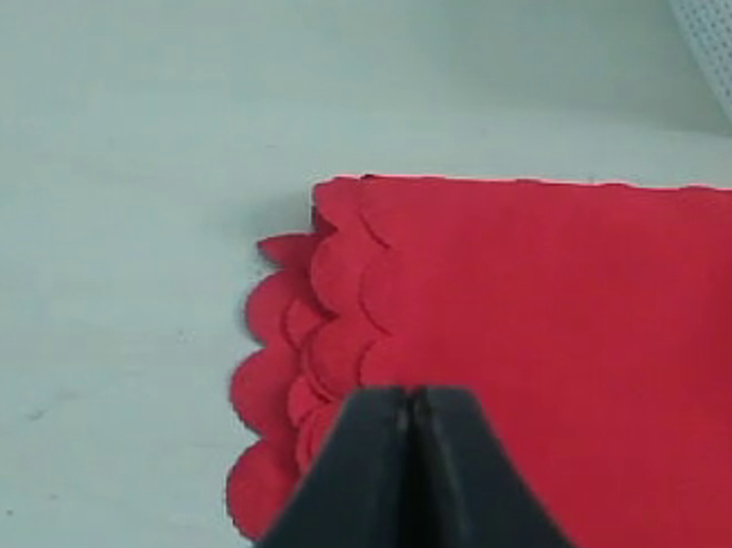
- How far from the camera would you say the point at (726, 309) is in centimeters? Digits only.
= 38.9
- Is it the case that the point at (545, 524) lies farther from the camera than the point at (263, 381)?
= no
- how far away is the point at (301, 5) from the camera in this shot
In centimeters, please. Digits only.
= 55.4
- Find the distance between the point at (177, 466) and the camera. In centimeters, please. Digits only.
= 33.2
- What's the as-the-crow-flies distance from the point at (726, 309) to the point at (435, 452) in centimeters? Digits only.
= 31.4
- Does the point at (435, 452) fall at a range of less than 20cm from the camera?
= yes
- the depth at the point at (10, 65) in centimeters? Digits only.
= 48.9
